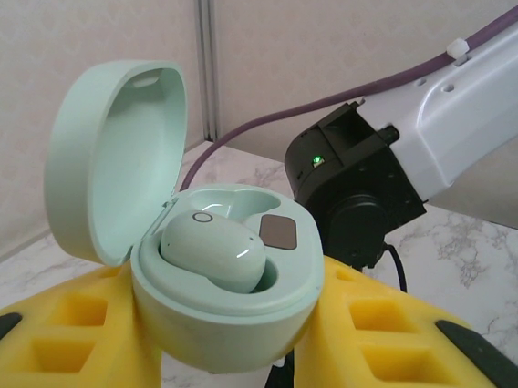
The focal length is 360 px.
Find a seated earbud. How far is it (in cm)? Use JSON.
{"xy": [204, 243], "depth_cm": 6.6}
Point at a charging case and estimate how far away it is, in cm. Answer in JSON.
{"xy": [118, 140], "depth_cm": 8.3}
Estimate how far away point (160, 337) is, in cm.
6.6
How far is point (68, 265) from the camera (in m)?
0.552
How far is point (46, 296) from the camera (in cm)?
6.6
